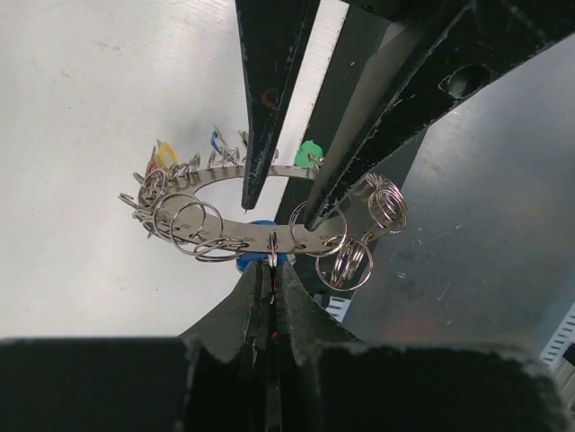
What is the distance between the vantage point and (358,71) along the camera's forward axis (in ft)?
1.27

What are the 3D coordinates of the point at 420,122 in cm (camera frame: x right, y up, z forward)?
(3.3, 2.3, 9.8)

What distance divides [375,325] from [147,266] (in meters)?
0.29

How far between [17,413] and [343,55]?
0.40m

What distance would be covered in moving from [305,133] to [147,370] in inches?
14.95

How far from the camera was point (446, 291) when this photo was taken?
1.663 feet

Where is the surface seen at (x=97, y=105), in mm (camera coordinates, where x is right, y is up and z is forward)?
(-175, 101, 354)

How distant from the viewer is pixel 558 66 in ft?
1.39

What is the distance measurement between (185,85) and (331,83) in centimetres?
14.0

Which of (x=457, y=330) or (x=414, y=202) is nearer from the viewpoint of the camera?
(x=414, y=202)

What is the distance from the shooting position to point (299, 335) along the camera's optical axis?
78 mm

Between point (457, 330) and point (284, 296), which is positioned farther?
point (457, 330)

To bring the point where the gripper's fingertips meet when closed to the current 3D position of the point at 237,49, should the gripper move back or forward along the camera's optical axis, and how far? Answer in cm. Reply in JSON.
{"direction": "forward", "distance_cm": 21.0}

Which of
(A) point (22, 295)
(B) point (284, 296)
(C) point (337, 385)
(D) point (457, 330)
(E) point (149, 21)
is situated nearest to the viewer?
(C) point (337, 385)

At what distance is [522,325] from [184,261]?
47.5 cm

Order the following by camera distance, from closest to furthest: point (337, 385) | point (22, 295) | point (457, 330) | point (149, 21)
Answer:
point (337, 385) → point (149, 21) → point (22, 295) → point (457, 330)

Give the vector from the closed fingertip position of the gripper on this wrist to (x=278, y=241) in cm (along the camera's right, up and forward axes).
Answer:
(0.2, 1.0, 0.3)

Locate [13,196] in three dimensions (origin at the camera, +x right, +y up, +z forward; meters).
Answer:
(-0.265, 0.019, 0.369)

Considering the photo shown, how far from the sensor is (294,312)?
0.301 feet

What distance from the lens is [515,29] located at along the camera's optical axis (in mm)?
74

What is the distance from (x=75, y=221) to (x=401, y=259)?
1.200 ft

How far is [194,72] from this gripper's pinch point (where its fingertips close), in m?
0.27

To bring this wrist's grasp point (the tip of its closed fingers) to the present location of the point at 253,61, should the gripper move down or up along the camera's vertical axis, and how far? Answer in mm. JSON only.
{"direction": "up", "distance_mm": 57}

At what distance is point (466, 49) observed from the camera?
0.261 ft

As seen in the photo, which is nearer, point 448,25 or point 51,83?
point 448,25

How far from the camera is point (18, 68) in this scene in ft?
1.09

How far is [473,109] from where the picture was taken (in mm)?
423
